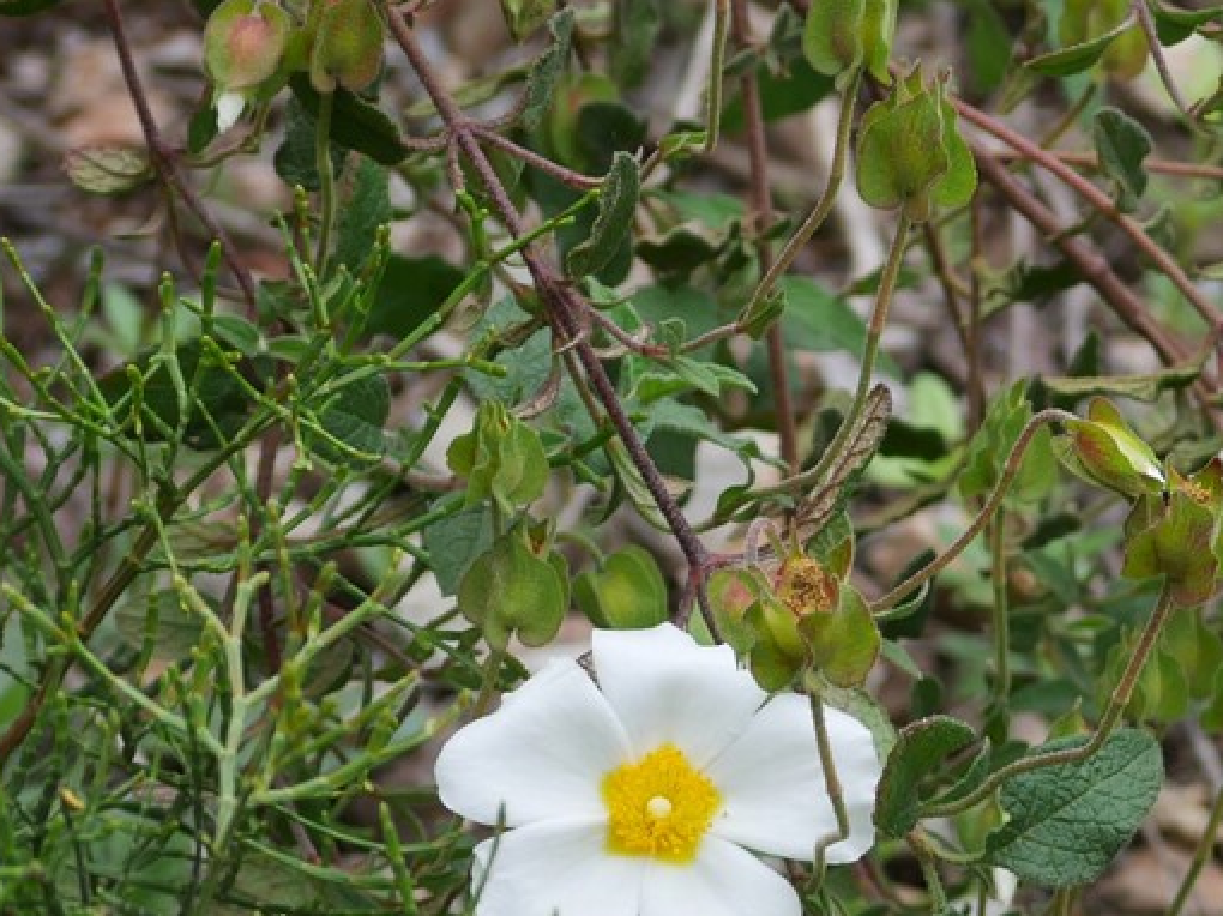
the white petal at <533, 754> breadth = 1.6 cm.
